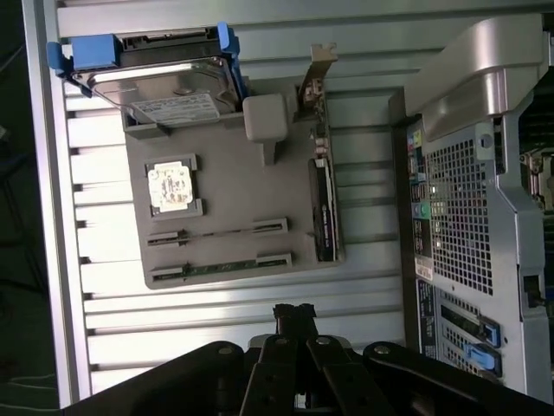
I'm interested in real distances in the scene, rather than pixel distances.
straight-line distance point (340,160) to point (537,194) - 8.2 inches
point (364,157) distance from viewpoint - 14.6 inches
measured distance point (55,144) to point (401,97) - 14.4 inches
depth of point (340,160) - 14.6 inches
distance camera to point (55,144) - 14.6 inches
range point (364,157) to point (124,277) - 11.6 inches
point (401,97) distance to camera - 12.7 inches
